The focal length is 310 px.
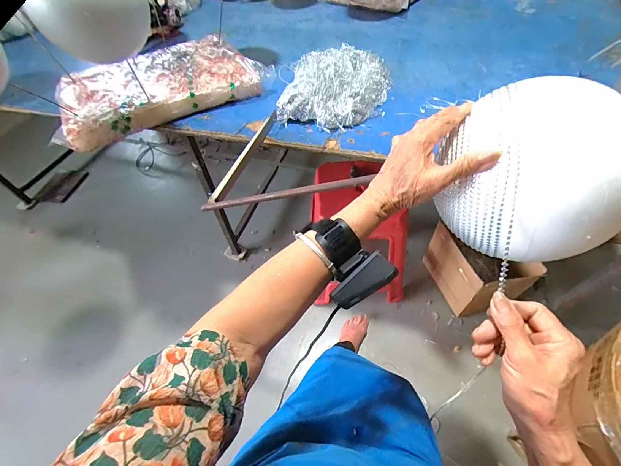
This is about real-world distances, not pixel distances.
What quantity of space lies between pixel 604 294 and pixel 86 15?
1.77m

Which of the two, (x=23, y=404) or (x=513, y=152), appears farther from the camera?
(x=23, y=404)

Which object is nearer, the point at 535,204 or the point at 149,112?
the point at 535,204

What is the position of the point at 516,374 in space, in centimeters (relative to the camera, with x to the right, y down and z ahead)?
(17.5, 12.1, 26.1)

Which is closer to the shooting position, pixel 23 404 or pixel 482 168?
pixel 482 168

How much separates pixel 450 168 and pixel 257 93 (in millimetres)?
750

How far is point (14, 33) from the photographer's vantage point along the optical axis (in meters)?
1.17

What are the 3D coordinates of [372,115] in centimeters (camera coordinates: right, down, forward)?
(15.8, -30.0, 78.2)

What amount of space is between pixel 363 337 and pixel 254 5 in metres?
1.52

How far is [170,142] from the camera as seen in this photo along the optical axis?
201.9cm

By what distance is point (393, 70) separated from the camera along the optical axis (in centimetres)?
95.1

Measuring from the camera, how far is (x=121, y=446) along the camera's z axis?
180 mm

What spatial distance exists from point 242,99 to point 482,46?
80.9 centimetres

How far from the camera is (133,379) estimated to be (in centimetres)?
22.6

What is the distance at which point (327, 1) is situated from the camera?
1.32 m

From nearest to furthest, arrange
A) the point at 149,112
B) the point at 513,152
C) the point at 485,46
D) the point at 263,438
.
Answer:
the point at 513,152
the point at 263,438
the point at 149,112
the point at 485,46

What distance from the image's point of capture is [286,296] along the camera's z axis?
291mm

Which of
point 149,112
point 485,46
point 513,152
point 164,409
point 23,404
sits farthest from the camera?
point 23,404

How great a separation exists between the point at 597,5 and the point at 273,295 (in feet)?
5.54

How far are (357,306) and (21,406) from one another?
54.09 inches

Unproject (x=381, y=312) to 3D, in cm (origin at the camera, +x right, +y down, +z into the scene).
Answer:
(28.3, 31.8, 122.2)

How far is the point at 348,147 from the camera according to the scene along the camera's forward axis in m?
0.72

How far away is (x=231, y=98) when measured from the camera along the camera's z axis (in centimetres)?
85.5
